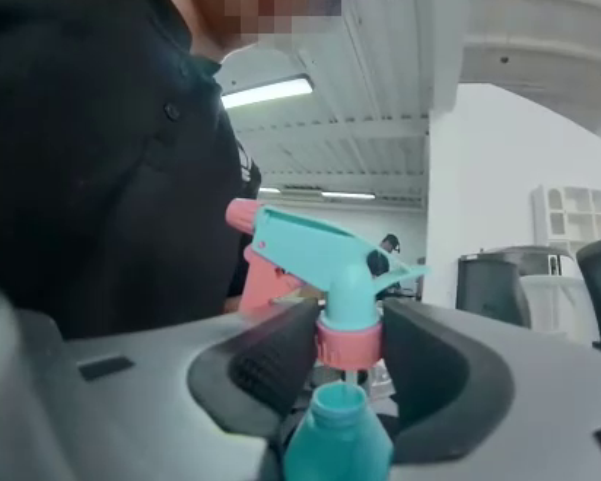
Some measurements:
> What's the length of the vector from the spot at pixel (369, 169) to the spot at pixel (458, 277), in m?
They're about 2.920 metres apart.
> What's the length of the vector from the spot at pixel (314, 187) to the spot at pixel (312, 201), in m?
They're about 0.451 metres apart.
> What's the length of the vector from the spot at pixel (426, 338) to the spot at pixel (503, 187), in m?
They're about 2.904 metres apart.
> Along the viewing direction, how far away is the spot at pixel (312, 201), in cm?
It's about 536.1 centimetres away.
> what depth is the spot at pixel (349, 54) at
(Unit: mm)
The camera is 1449 millimetres from the spot at pixel (349, 54).
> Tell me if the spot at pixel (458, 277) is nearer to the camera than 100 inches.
yes
